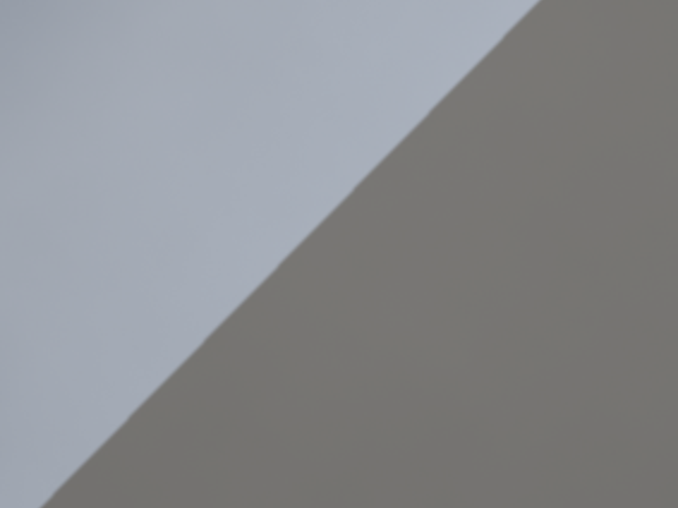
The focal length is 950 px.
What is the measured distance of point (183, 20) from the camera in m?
0.27

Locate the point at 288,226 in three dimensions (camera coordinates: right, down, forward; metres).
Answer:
(-0.015, -0.008, 0.282)

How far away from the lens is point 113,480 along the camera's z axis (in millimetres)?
306

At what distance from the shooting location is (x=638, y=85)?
0.866ft

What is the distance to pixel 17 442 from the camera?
0.31 m

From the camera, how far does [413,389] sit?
290mm

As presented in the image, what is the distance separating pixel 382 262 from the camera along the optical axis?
282 mm

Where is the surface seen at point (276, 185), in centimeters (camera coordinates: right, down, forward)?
(-1.8, -2.0, 28.0)

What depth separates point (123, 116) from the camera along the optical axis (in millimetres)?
279

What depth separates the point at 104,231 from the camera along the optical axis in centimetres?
28.7

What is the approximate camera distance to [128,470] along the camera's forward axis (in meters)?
0.30
